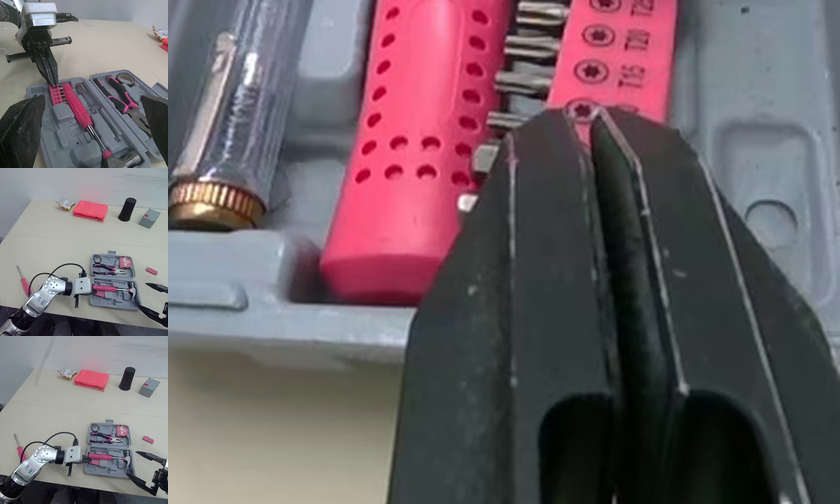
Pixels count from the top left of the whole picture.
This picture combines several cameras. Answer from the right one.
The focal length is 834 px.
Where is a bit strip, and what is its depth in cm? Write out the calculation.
Position in the image: (596, 49)
Edge pixels: (508, 55), (672, 66)
Apparent size = √((672 - 508)² + (66 - 55)²) = 164 px
Physical size ≈ 2.4 cm
Depth = focal length · physical size / apparent size = 834 · 2.4 / 164 = 12.2 cm
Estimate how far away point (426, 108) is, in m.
0.108
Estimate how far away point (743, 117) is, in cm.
11.9
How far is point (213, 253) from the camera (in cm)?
10.2
